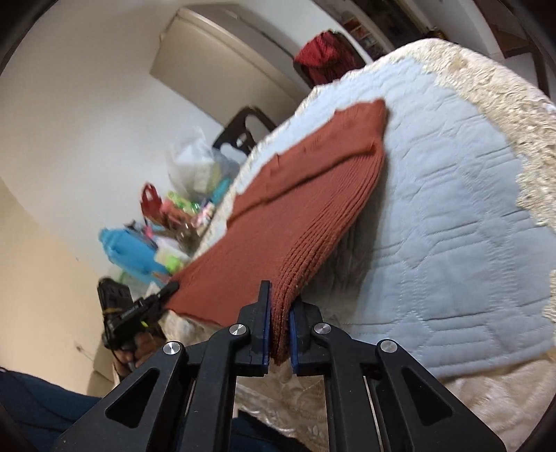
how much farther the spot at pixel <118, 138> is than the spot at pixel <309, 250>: 77.3 centimetres.
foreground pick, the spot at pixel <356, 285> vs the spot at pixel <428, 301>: The spot at pixel <428, 301>.
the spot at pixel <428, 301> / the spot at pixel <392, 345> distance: 5.8 centimetres.
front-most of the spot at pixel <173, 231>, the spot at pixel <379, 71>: The spot at pixel <379, 71>.
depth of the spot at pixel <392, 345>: 6.5 centimetres.
